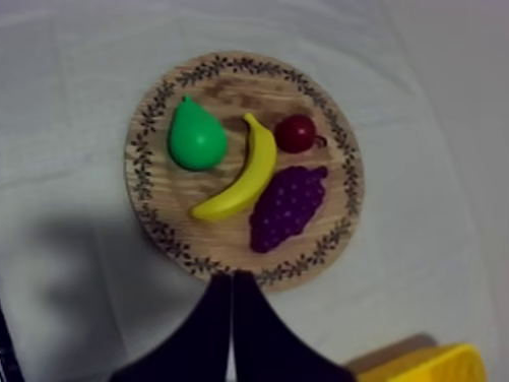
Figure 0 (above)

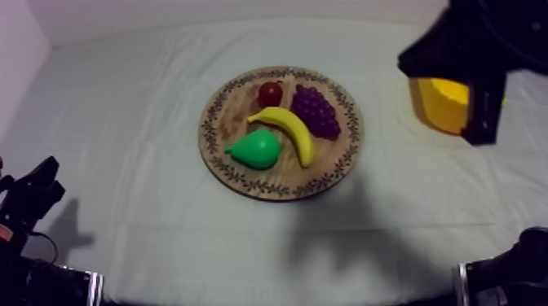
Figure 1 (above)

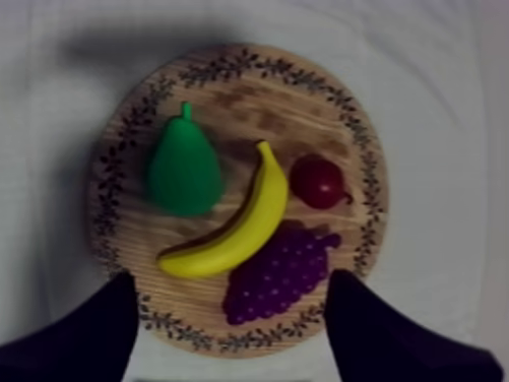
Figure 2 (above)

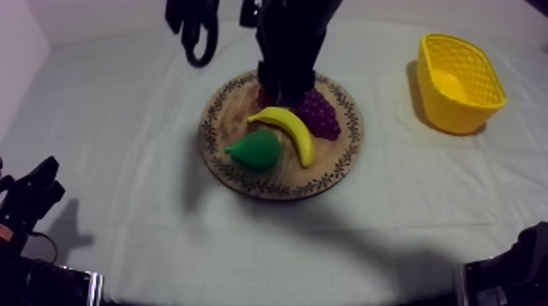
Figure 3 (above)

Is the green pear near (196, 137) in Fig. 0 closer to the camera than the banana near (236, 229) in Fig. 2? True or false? false
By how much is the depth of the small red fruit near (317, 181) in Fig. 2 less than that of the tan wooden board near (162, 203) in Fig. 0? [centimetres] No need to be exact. 7
